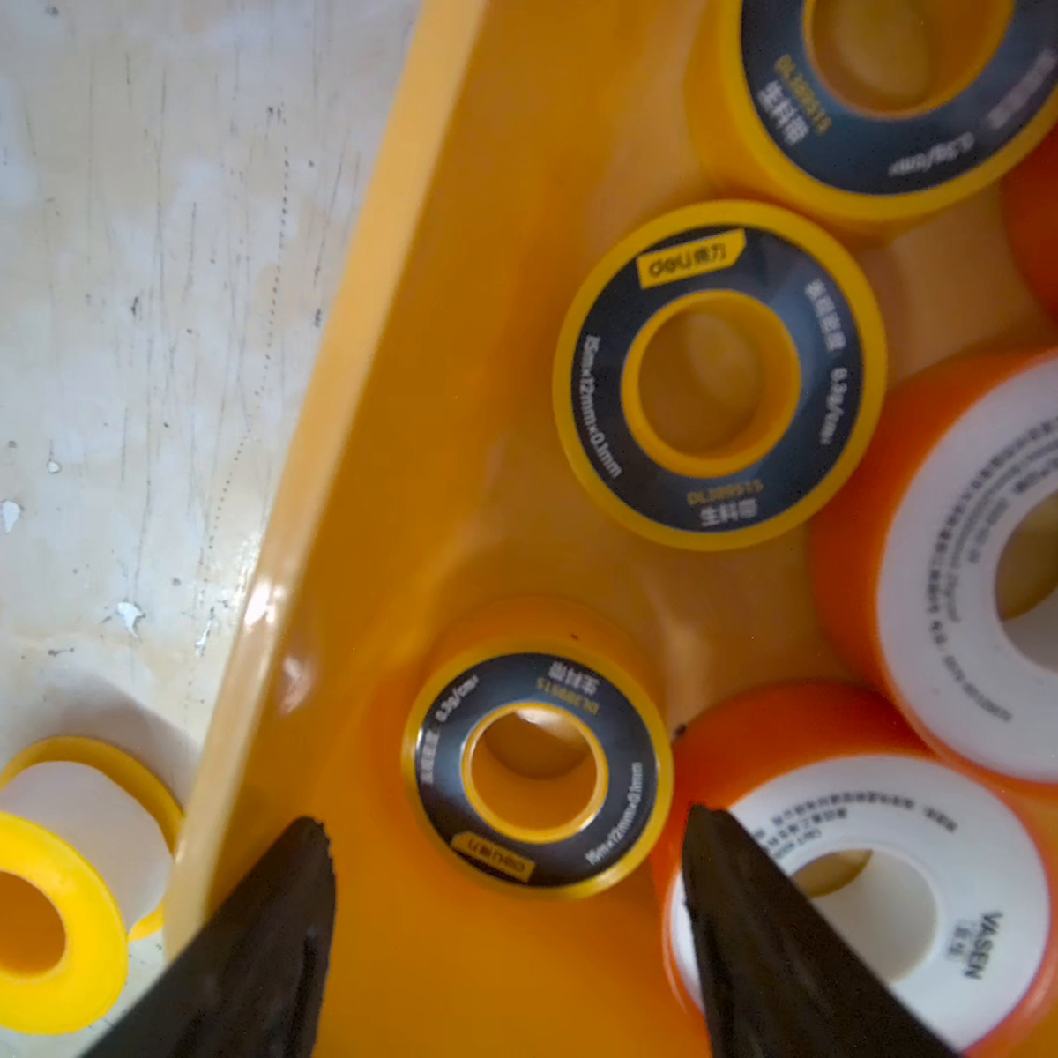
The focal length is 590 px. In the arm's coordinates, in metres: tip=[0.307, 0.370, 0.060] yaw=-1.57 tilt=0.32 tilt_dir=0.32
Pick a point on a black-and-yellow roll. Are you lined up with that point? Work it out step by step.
Black-and-yellow roll: at (538, 743)
Spot straight below the gripper: (531, 720)
Offset right in the picture ≈ 0.001 m
Offset up in the picture ≈ -0.005 m
Picture right, in the arm's axes = (cos(yaw), sin(yaw)) = (cos(-1.57), sin(-1.57)) = (0.001, -1.000)
Picture up, in the arm's axes = (-sin(yaw), cos(yaw)) = (1.000, 0.001)
Move = offset right × picture right + offset up × picture up = 0.001 × (0.001, -1.000) + (-0.005) × (1.000, 0.001) = (-0.005, -0.001) m
Target = tip + move = (0.307, 0.370) + (-0.005, -0.001) = (0.302, 0.369) m
Distance to move = √((-0.005)² + (-0.001)²) = 0.005 m
Lined up (within 0.02 m)? 0.005 < 0.02, so yes
